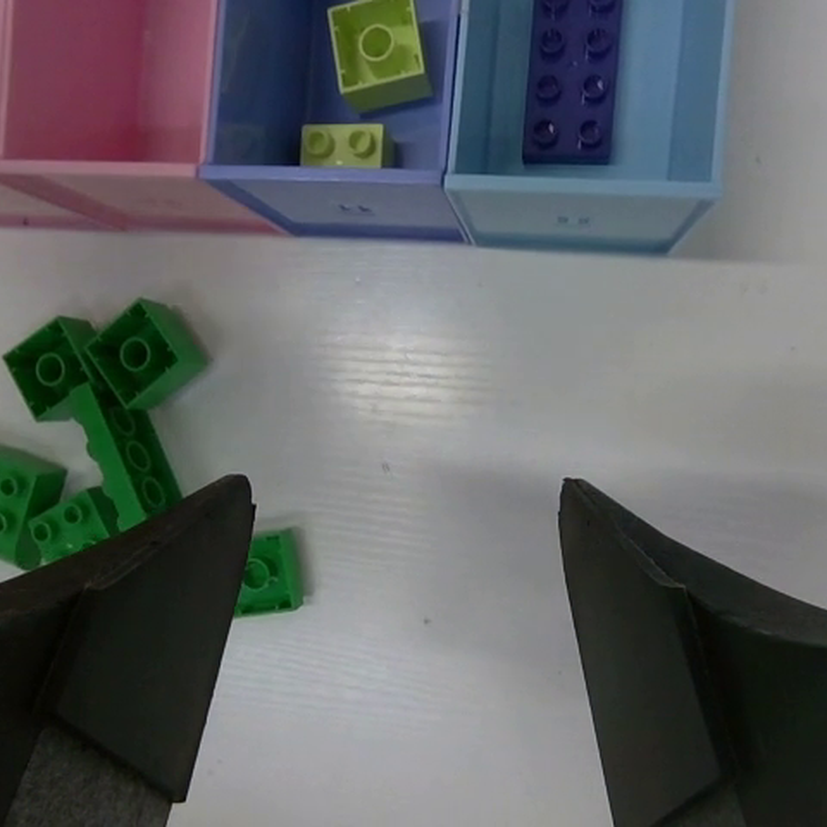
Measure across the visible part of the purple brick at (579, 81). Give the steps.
Physical size ≈ 3.0 cm
Endpoints: (529, 78), (613, 84)
Size in pixels = √((613 − 529)² + (84 − 78)²) = 84 px
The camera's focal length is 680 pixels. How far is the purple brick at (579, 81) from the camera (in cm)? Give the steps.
Depth = focal length × physical size / size in pixels = 680 × 3.0 / 84 = 24.3 cm
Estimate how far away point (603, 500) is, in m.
0.128
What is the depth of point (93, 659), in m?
0.081
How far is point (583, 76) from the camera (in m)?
0.236
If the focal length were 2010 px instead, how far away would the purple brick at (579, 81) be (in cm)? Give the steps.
Depth = focal length × physical size / size in pixels = 2010 × 3.0 / 84 = 71.8 cm
